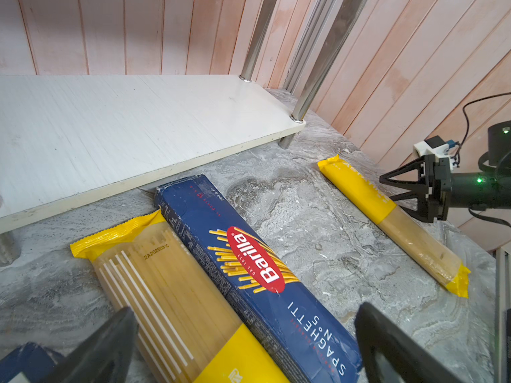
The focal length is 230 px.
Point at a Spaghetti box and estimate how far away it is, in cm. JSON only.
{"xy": [310, 346], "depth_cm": 20.4}
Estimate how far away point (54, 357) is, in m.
0.122
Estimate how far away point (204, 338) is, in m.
0.187
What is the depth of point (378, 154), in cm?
69.3
